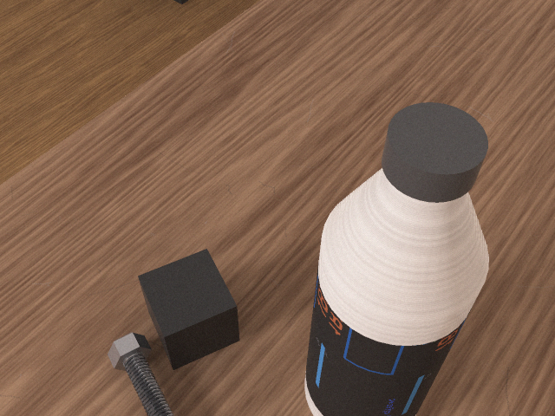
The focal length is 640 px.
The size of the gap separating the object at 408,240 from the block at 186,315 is 41 mm.
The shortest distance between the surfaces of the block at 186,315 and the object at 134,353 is 7 mm.
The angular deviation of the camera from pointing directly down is 38 degrees.
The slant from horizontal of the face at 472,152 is 0 degrees.
